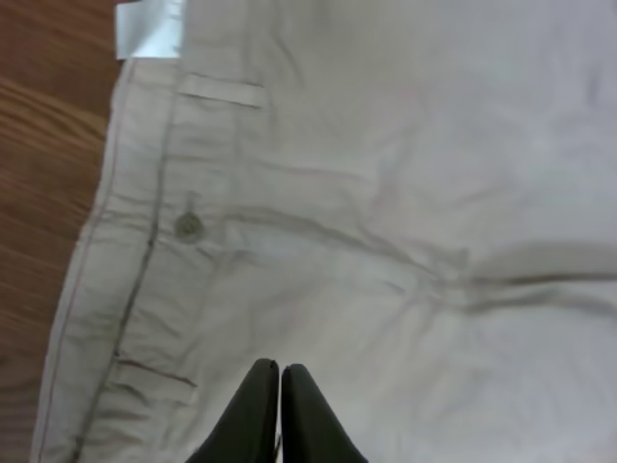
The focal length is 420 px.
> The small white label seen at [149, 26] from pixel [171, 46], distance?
1.8 centimetres
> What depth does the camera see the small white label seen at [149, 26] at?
25.7 centimetres
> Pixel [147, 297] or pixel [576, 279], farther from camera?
Pixel [576, 279]
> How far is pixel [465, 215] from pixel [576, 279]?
10.9 centimetres
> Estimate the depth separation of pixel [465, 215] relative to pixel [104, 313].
5.3 centimetres
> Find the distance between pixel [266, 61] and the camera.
27.4 centimetres
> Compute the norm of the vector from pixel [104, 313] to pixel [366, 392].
18.2 centimetres
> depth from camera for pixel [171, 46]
26.0 centimetres
